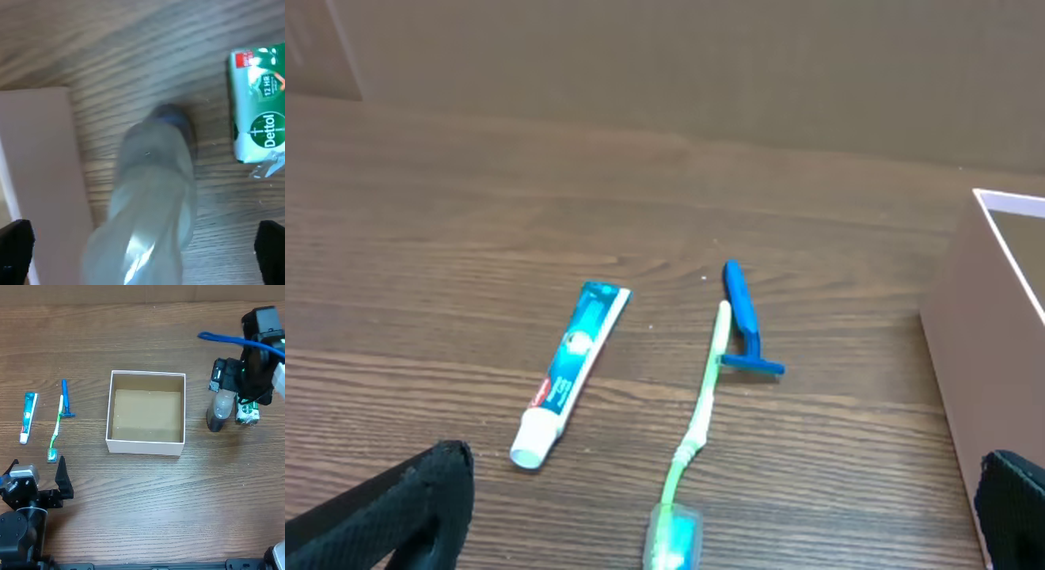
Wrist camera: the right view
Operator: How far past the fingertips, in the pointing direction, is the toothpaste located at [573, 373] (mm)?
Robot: Approx. 165 mm.
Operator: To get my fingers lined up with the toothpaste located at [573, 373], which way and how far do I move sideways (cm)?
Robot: 8.8 cm to the left.
